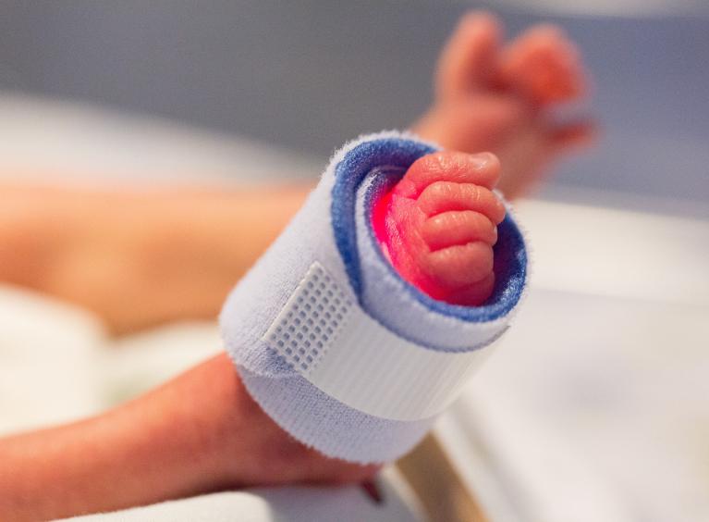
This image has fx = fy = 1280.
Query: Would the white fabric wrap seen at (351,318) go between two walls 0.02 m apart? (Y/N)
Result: N.
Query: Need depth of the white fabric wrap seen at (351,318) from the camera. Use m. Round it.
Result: 0.20 m.
